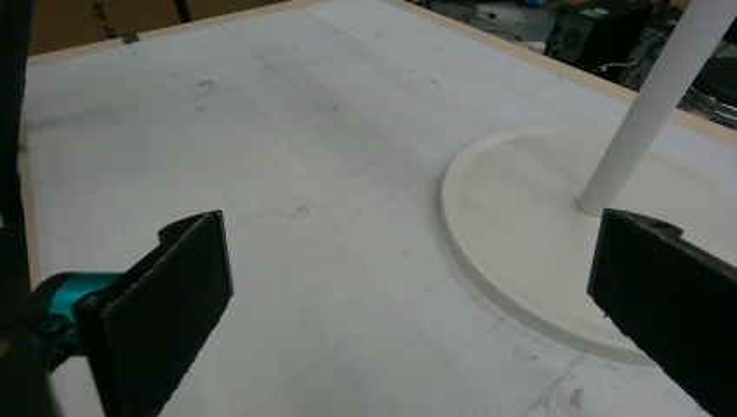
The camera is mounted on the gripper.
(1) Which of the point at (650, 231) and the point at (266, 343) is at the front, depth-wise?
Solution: the point at (650, 231)
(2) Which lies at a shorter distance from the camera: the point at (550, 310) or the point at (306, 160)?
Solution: the point at (550, 310)
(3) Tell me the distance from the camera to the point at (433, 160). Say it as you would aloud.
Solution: thirty-two centimetres
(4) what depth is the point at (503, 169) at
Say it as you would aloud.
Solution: twenty-nine centimetres
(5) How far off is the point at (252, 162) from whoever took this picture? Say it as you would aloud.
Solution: thirty-two centimetres
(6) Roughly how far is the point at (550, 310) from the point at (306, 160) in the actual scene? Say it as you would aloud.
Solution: twenty-one centimetres
